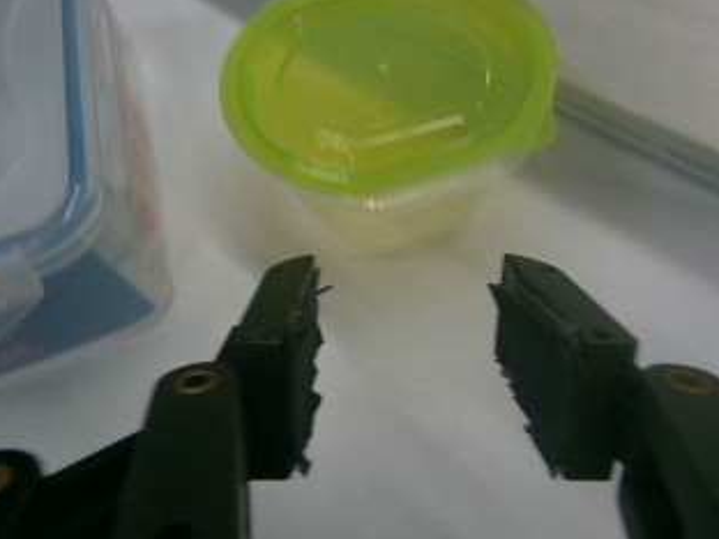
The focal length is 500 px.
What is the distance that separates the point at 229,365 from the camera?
0.239 ft

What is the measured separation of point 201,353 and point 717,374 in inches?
6.85

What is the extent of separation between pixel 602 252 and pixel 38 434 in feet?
0.70

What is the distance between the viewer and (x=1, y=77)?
16.9cm

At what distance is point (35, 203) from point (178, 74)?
0.500 feet

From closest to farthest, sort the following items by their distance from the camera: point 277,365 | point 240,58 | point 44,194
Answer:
point 277,365, point 44,194, point 240,58

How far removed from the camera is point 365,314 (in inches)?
7.24

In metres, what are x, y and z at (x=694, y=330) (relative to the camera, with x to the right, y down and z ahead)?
(0.111, 0.020, 0.164)

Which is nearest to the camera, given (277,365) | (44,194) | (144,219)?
(277,365)

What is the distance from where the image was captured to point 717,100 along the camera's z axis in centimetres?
19.0

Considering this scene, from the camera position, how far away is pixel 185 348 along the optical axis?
0.19 m

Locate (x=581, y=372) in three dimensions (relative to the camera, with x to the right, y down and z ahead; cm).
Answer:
(3.2, 1.5, 7.2)

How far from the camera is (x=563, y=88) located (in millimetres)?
208

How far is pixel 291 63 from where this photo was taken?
0.17m

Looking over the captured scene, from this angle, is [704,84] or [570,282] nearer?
[570,282]

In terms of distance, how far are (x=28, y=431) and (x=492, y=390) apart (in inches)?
6.44

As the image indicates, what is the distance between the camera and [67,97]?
0.527ft

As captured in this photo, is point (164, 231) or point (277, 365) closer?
point (277, 365)

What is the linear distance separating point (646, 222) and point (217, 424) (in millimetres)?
180

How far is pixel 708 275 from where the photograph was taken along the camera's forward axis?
0.565 feet

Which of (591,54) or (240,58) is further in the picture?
(591,54)

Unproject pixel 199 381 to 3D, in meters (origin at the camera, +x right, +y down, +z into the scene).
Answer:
(-0.022, 0.016, 0.070)

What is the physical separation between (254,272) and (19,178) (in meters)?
0.08
